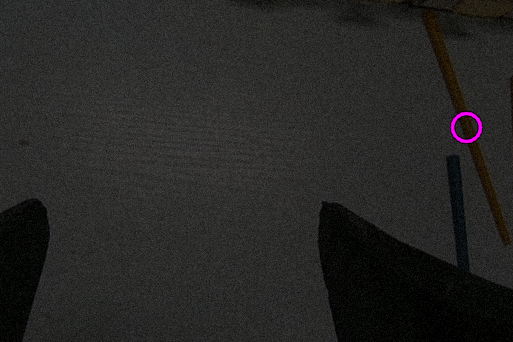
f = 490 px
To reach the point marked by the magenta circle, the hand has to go right.
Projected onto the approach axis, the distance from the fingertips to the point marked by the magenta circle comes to seventeen centimetres.
